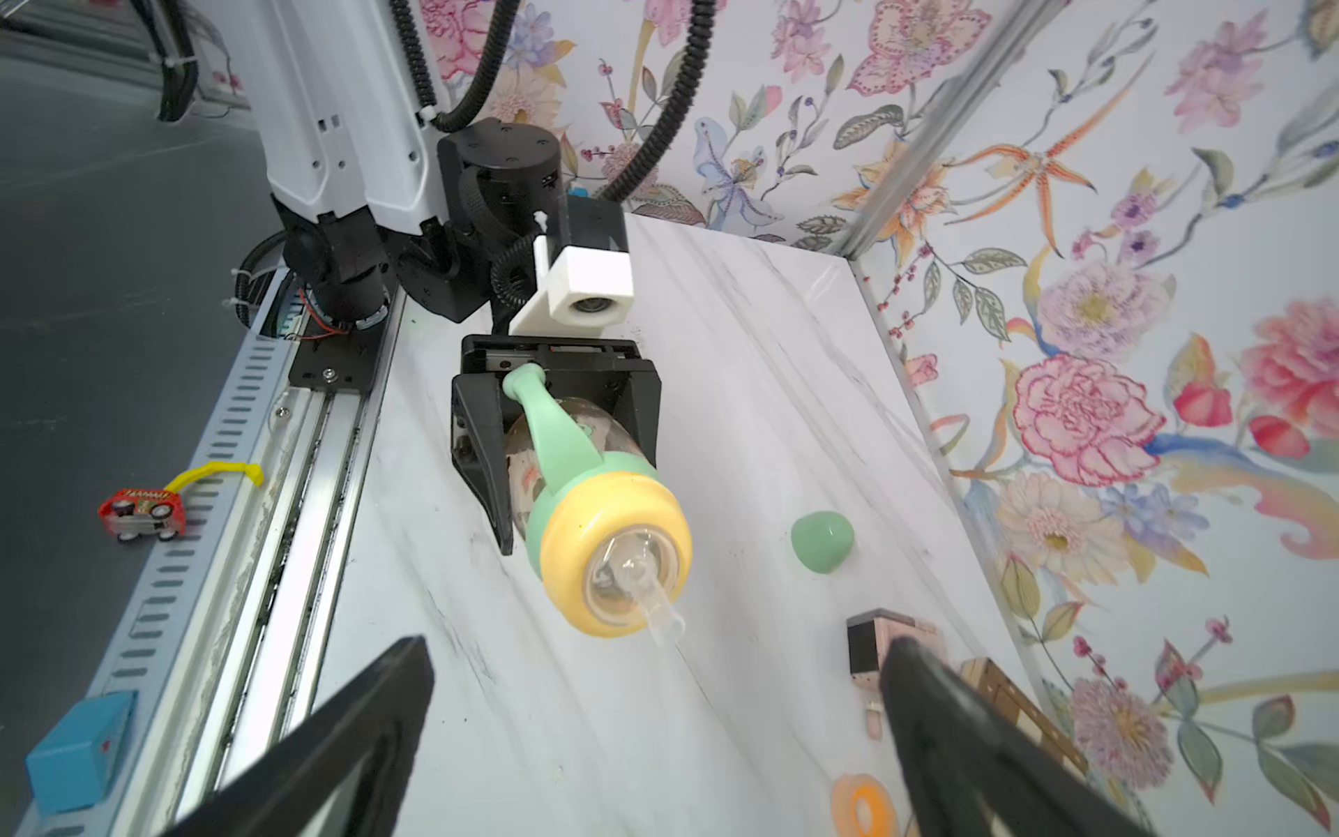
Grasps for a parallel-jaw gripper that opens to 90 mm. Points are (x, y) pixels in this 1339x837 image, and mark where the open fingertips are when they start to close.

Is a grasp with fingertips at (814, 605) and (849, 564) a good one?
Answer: No

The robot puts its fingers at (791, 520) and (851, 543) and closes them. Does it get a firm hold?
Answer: Yes

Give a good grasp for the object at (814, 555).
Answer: [[812, 506], [833, 576]]

